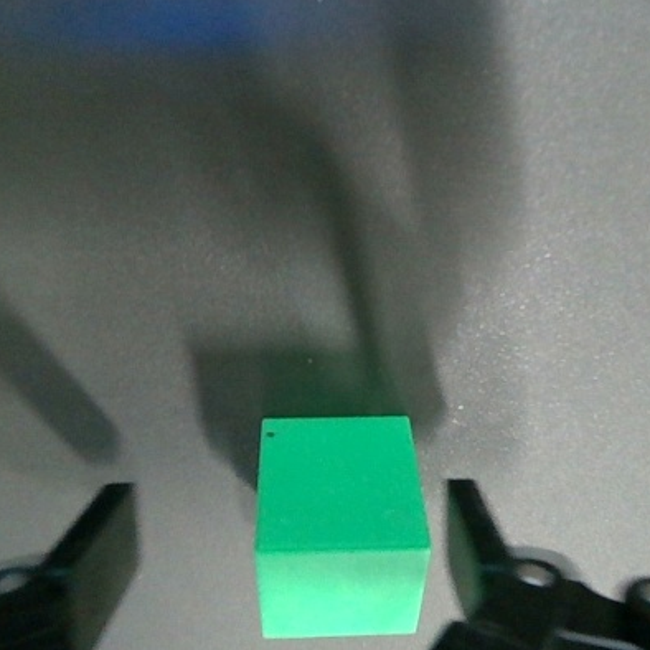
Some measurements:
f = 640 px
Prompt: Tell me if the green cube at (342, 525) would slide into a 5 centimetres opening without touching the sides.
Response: Yes.

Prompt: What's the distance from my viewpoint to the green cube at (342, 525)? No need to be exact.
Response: About 13 centimetres.

